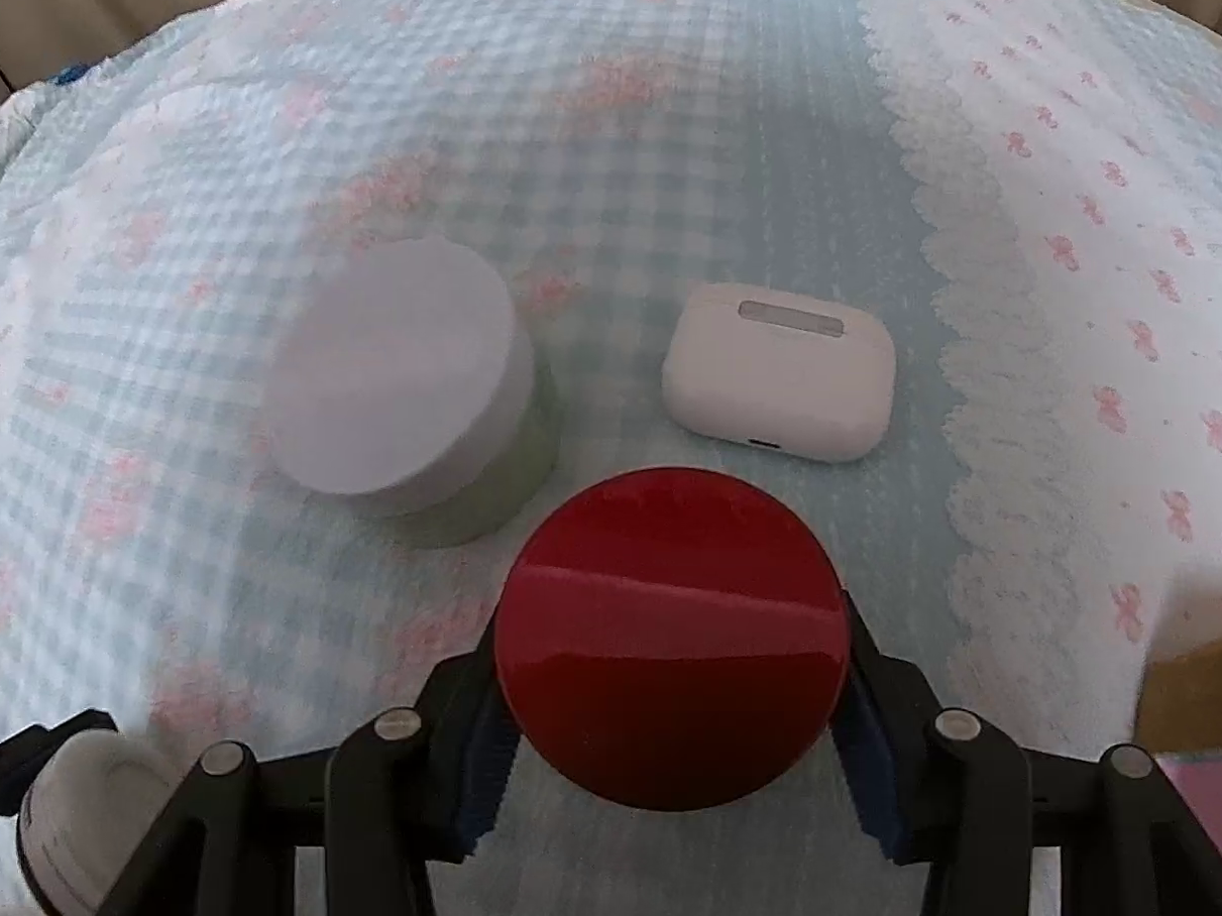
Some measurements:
What's the grasp width for the white earbud case? [meters] Roughly is fine.

0.06 m.

Need to know the nearer one: the white lid located at <414, 388> or the round red lid located at <671, 637>.

The round red lid.

